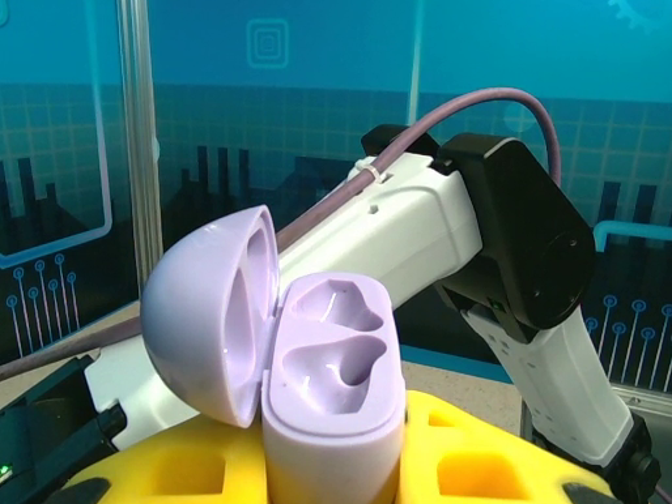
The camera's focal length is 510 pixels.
Q: Is the surface at (238,45) nearer the camera than the charging case near (334,409) is? (yes/no)
A: No.
Q: Which object lies further away from the lens, the surface at (285,109) or the surface at (152,317)?
A: surface at (285,109)
Q: Depth check: which is nearer the camera, the surface at (588,137) or the surface at (398,251)?
A: surface at (398,251)
Q: Tell me the distance from the viewpoint to the surface at (633,240). In mm, please.
A: 703
Q: what is distance of the surface at (147,440) to the camera
In mm, please.
A: 71
Q: How far is the surface at (238,45) from the charging case near (334,409)? In mm, please.
A: 857
